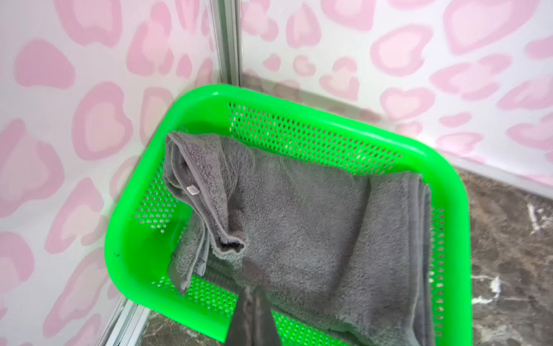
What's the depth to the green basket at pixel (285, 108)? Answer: 31.0 centimetres
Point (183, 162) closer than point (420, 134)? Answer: yes
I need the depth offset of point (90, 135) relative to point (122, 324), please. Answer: -10.8 centimetres
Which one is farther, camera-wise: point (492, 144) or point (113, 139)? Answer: point (492, 144)
